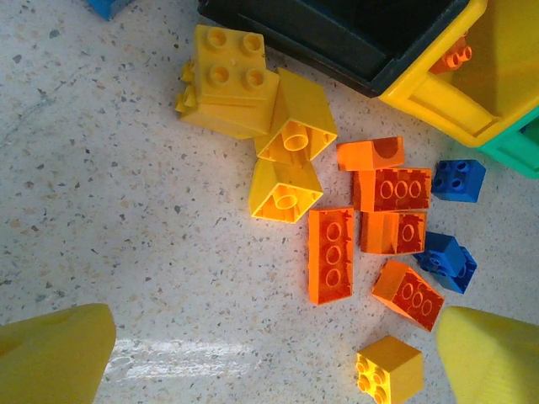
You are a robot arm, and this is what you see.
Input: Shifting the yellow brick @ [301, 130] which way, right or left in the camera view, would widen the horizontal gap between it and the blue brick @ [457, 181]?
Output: left
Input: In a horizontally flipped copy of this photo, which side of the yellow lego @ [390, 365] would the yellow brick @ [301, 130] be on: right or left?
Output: right
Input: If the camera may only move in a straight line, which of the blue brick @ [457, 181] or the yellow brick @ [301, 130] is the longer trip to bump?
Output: the blue brick
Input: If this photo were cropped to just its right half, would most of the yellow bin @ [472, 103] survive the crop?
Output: yes
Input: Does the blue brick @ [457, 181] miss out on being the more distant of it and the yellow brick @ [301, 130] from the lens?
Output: no
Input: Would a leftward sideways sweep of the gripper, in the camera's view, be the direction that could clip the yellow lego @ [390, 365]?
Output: no
